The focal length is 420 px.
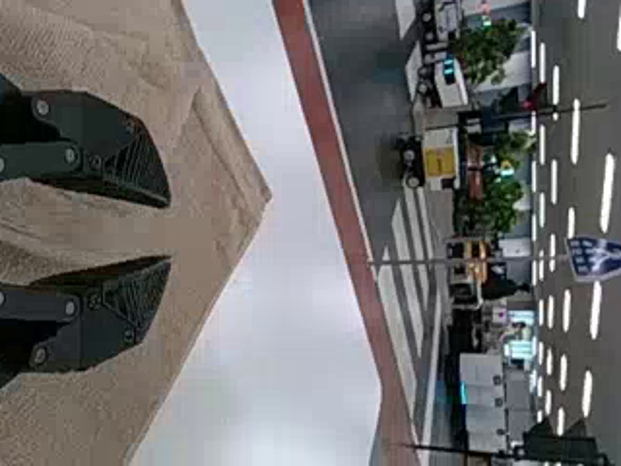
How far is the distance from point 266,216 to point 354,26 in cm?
395.7

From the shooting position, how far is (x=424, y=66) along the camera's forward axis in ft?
24.989

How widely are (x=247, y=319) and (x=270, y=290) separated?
0.051 metres

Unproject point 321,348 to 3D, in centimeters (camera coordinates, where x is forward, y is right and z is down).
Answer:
(56.2, 1.4, 15.4)

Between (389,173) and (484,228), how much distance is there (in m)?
6.447

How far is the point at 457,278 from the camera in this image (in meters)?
8.363

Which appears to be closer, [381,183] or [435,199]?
[381,183]

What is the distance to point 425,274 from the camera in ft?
22.106

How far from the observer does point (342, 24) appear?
11.674 ft

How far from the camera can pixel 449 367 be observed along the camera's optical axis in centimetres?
844.4

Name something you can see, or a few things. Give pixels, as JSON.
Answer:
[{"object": "towel", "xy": [200, 204]}]

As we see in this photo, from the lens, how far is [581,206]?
7952mm

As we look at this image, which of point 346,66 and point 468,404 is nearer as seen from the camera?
point 346,66

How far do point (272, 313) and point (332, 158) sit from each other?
277.3cm

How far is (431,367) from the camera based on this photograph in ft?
22.071

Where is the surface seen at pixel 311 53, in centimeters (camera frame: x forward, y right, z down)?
(287.2, 0.6, -123.2)

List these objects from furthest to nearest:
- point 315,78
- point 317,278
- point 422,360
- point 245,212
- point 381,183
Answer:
point 422,360 → point 381,183 → point 315,78 → point 317,278 → point 245,212

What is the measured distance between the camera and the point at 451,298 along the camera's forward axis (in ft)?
28.929
